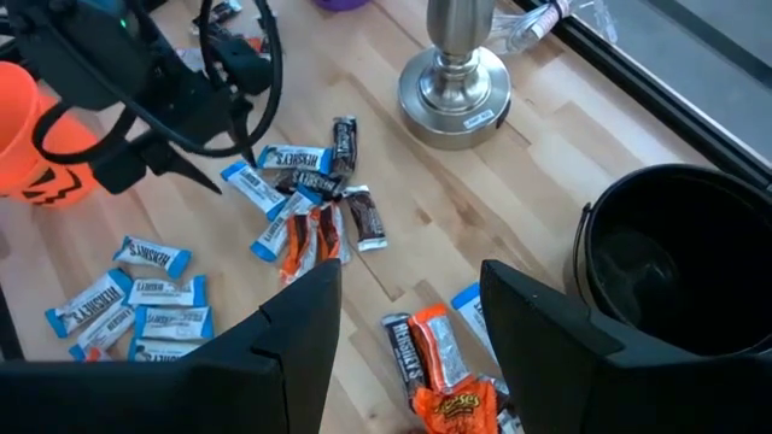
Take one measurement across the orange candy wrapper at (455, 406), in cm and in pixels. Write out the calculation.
True size ≈ 7.2 cm
Endpoints: (414, 406), (495, 406)
Size in pixels = 495 − 414 = 81 px
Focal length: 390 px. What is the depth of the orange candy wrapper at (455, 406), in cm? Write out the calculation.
Distance from the camera = focal length × true size ÷ size in pixels = 390 × 7.2 ÷ 81 = 34.7 cm
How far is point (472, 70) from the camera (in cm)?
40.3
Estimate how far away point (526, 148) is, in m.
0.445
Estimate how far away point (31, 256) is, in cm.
47.3
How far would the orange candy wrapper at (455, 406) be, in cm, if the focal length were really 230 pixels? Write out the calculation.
Distance from the camera = focal length × true size ÷ size in pixels = 230 × 7.2 ÷ 81 = 20.4 cm
